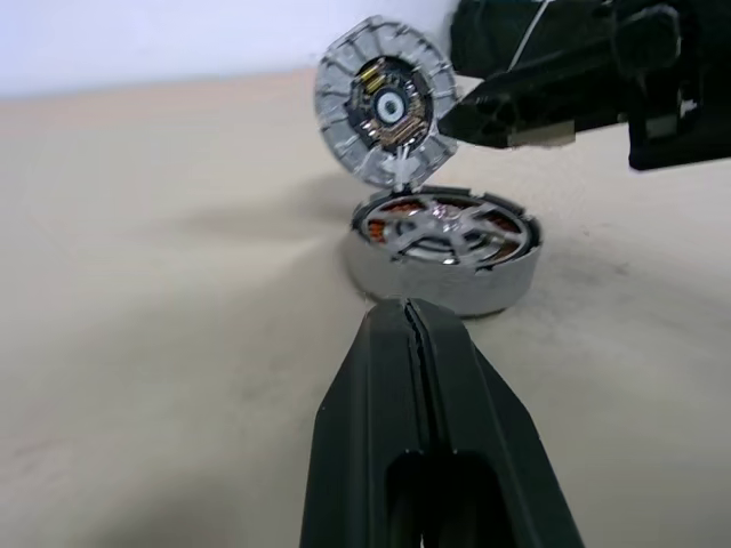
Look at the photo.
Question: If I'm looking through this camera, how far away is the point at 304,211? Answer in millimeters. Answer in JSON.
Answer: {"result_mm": 282}

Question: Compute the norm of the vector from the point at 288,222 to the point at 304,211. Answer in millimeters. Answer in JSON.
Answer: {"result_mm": 17}

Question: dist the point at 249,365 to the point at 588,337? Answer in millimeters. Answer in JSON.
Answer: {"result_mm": 139}

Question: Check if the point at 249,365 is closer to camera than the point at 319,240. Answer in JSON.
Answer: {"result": true}

